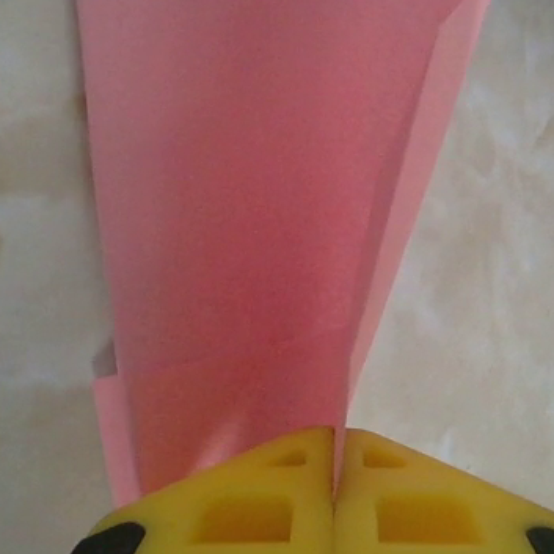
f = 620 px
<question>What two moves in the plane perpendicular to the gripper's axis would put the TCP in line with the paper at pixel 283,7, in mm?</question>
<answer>It's 11mm left and 59mm up.</answer>
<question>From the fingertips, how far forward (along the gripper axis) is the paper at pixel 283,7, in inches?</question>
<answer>About 2.6in along the axis.</answer>
